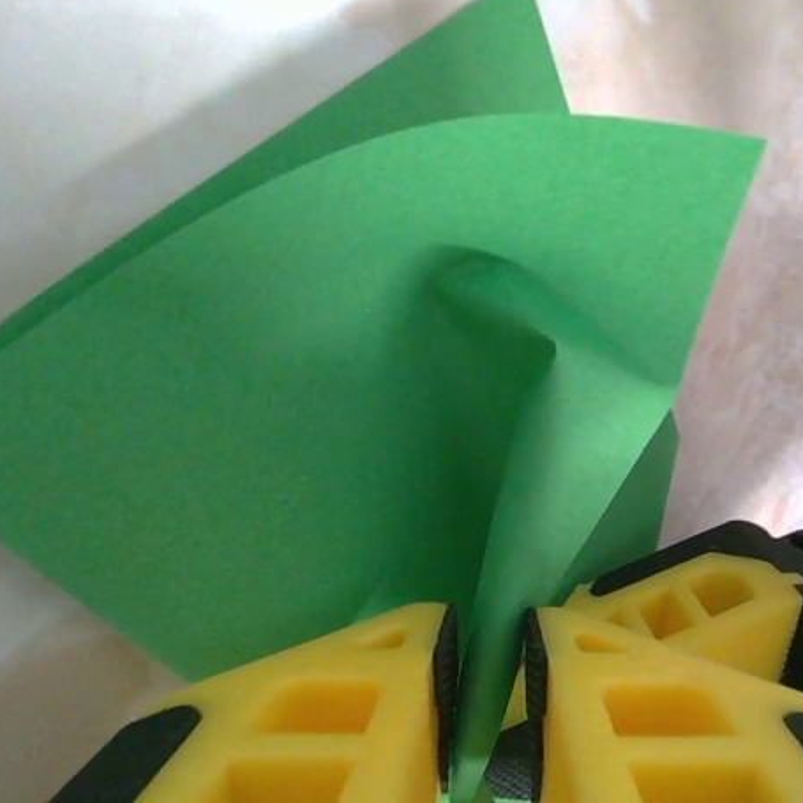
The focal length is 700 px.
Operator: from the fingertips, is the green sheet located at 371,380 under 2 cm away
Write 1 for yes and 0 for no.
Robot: 0
